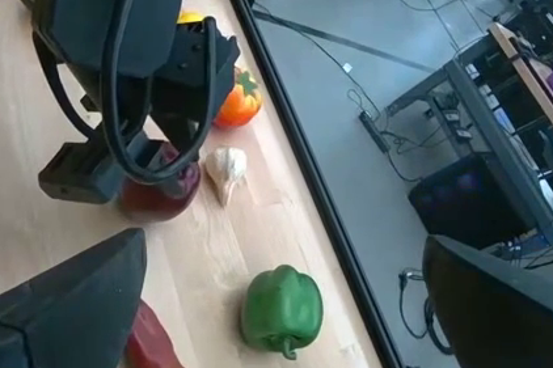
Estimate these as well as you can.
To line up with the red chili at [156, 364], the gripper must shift left.
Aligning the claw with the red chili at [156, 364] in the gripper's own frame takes 8.7 cm left and 20.6 cm down.
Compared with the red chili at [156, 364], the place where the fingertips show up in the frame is higher.
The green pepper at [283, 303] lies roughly 31.3 cm from the fingertips.
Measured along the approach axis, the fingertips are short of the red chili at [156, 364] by 16.7 cm.
